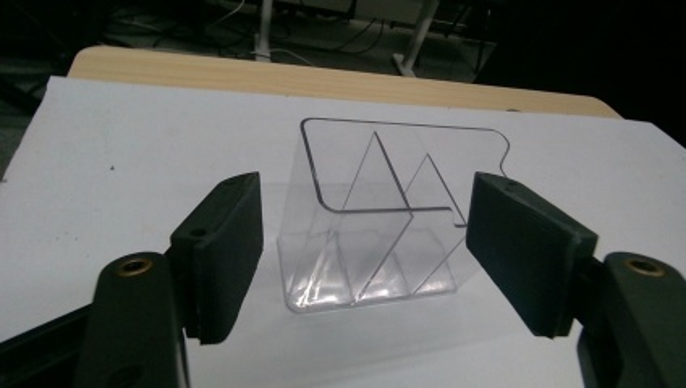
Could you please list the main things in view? Clear divided container, white sheet, table, gripper fingers, cables
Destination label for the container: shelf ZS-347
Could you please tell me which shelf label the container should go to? The container should go to shelf ZS-347.
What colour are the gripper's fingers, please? The gripper's fingers are black.
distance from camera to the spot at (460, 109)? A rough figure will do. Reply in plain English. Approximately 428 millimeters.
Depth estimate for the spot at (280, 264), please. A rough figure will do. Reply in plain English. It's roughly 226 millimeters from the lens.
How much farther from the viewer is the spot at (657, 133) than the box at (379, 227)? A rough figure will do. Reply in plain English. Approximately 380 millimeters.
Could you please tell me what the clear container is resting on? The clear container is on the white sheet covering the table.
